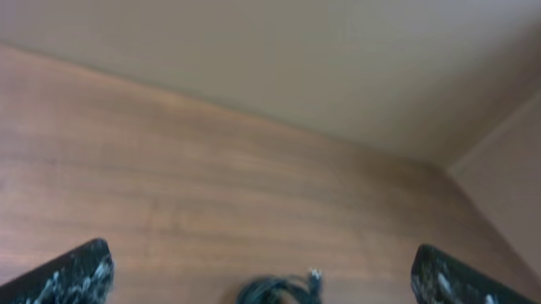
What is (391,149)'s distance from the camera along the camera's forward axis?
0.943 metres

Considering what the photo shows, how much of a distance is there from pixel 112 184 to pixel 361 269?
40.3 cm

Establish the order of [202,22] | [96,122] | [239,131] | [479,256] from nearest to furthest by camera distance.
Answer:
[96,122], [202,22], [239,131], [479,256]

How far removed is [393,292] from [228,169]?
339 mm

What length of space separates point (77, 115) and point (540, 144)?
112.6 cm

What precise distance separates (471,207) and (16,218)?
1.066 m

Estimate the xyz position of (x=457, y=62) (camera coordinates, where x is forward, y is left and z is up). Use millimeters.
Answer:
(769, -457, 218)

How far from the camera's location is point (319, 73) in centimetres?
70.1

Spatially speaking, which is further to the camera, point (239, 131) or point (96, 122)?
point (239, 131)

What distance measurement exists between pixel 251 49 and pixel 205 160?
0.813ft

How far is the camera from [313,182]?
0.639 meters

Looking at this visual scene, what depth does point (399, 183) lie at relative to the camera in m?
0.825

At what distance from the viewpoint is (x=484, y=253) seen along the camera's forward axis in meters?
0.770

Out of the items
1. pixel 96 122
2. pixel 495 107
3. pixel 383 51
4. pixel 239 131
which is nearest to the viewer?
pixel 96 122

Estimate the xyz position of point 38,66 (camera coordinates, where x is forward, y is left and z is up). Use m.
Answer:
(0.505, 0.381, 0.140)

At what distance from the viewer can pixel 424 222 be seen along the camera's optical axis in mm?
738

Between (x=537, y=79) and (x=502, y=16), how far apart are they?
0.301m

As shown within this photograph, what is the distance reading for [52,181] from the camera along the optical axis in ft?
1.232

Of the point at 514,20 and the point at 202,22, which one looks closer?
the point at 202,22

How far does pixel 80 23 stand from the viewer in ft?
1.714

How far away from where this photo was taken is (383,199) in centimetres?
72.6

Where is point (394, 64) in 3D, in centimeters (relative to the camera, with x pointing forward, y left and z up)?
(73.0, -28.7, 20.2)

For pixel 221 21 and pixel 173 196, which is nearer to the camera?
pixel 173 196
